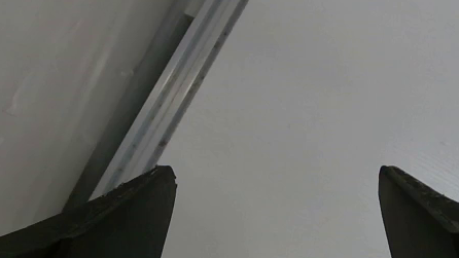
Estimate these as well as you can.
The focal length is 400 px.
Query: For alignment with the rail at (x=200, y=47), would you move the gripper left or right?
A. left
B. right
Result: A
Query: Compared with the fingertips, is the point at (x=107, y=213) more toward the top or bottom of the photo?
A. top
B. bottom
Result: B
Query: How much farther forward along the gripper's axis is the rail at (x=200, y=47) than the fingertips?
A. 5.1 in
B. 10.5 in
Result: B
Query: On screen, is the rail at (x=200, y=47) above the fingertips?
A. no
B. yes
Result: B
